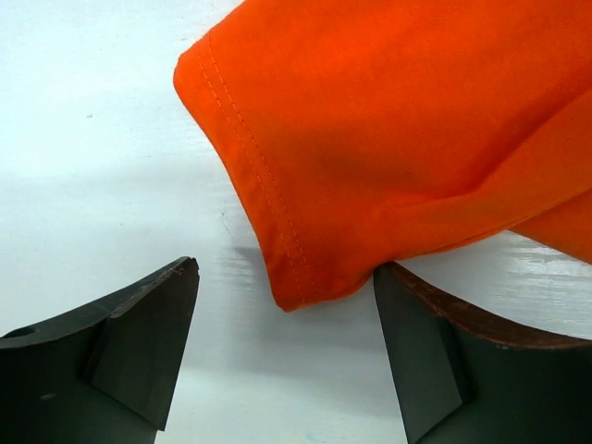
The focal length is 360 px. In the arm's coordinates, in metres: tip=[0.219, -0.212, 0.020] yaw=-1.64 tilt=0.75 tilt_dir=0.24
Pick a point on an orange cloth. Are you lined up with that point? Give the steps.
Orange cloth: at (381, 131)
Spot straight below the gripper: (286, 264)
Gap right in the image ≈ 0.037 m
Gap up in the image ≈ 0.053 m
Image right, in the arm's axes = (cos(yaw), sin(yaw)) = (cos(-1.64), sin(-1.64)) = (-0.069, -0.998)
Image up, in the arm's axes = (-sin(yaw), cos(yaw)) = (0.998, -0.069)
Move = gap right × image right + gap up × image up = 0.037 × (-0.069, -0.998) + 0.053 × (0.998, -0.069) = (0.050, -0.041) m
Target = tip + move = (0.219, -0.212) + (0.050, -0.041) = (0.269, -0.253) m
Distance to move = √(0.050² + (-0.041)²) = 0.065 m
Lined up (within 0.02 m)? 0.065 ≥ 0.02, so no
